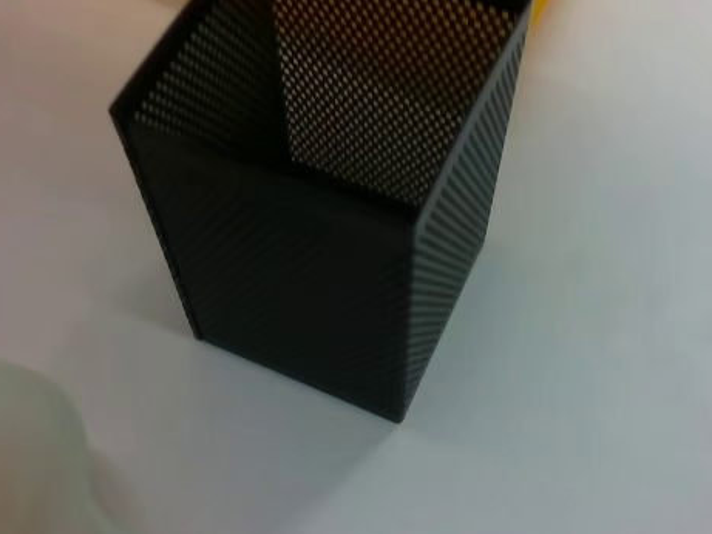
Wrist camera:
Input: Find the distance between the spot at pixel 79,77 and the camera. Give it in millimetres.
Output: 351mm
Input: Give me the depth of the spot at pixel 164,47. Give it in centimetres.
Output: 21.1cm
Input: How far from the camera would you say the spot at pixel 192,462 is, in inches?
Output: 10.8in
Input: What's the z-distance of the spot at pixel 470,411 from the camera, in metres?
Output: 0.282m
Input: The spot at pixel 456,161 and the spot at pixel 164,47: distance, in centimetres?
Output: 7.0cm
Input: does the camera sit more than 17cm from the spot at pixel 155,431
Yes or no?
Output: yes
